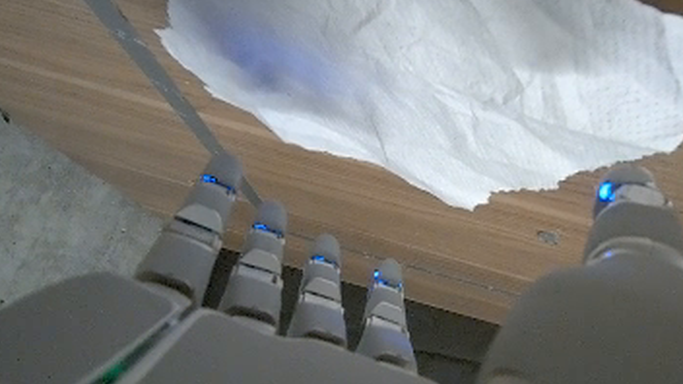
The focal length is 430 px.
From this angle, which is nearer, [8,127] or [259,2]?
[259,2]

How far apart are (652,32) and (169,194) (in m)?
0.525

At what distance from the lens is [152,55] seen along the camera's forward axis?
0.262m

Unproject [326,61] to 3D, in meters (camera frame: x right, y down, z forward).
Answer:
(-0.005, -0.054, 0.203)

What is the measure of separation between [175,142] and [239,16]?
0.669ft

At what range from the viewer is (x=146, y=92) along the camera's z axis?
1.009ft

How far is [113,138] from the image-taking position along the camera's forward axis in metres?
0.424

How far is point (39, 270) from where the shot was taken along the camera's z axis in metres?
0.535

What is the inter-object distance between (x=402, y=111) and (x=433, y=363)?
2.296 feet

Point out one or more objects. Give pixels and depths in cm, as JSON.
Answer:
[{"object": "crumpled white paper towel", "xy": [414, 20], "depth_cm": 16.3}]

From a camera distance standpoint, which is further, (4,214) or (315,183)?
(4,214)

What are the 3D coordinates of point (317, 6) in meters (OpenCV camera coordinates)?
(-0.007, -0.065, 0.177)

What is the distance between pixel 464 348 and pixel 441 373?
0.065m

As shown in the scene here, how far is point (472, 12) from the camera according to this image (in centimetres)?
14.9

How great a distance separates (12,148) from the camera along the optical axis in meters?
0.474

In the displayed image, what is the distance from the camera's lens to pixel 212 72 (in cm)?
25.1

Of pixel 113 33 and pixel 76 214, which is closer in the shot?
pixel 113 33

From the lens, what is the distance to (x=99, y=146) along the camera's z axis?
18.12 inches
